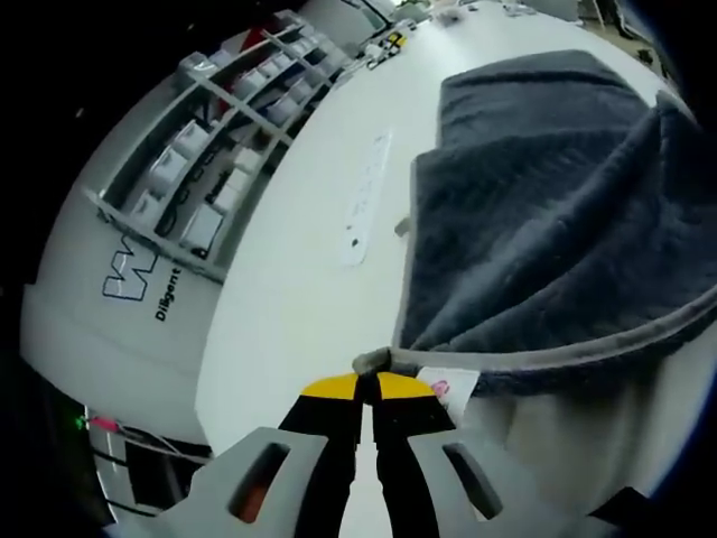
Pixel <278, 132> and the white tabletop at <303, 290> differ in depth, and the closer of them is the white tabletop at <303, 290>.
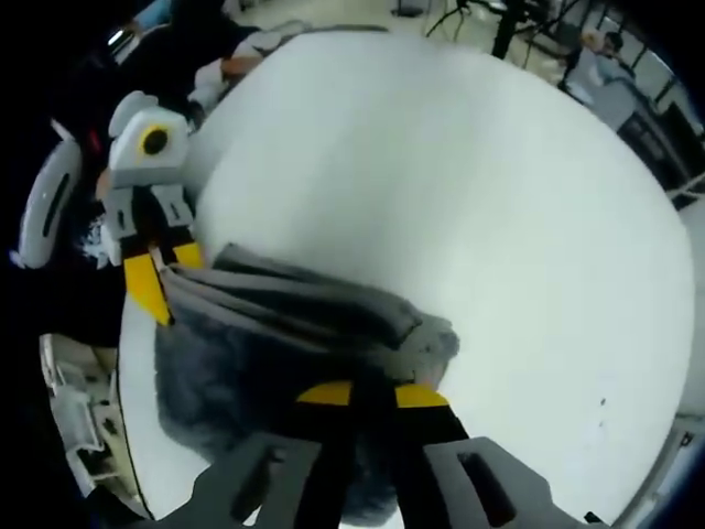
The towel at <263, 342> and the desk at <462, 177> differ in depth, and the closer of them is the towel.
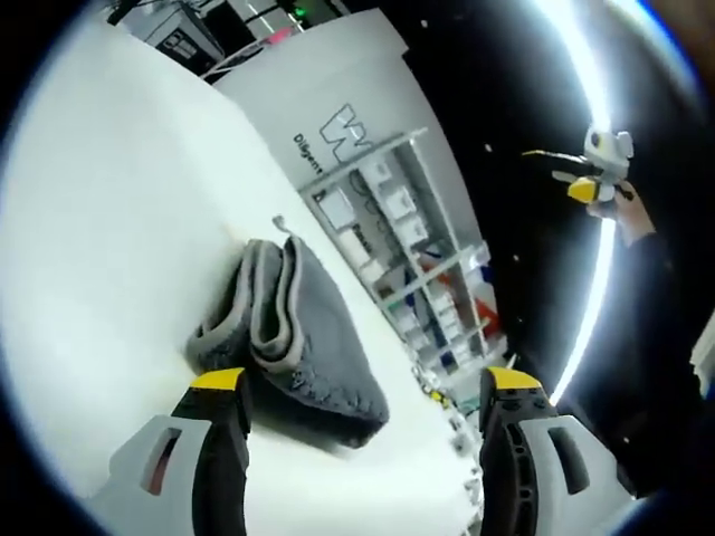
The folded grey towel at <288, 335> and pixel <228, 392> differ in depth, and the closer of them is pixel <228, 392>.
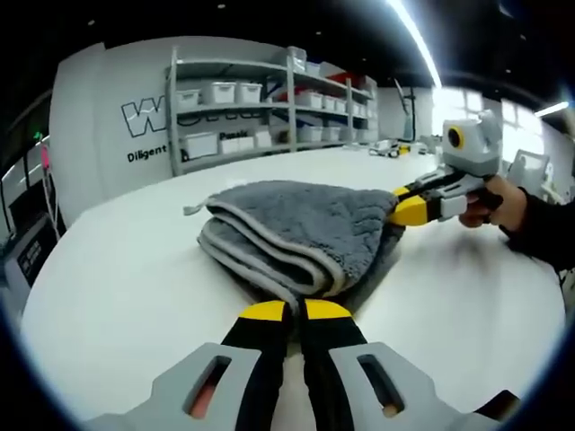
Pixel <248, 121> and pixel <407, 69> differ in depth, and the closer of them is pixel <248, 121>.
